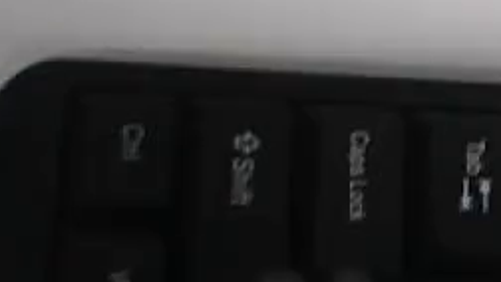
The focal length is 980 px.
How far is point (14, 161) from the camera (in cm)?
16.1
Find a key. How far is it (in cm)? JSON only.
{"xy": [356, 211], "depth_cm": 15.8}
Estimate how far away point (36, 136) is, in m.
0.163
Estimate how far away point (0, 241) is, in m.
0.157
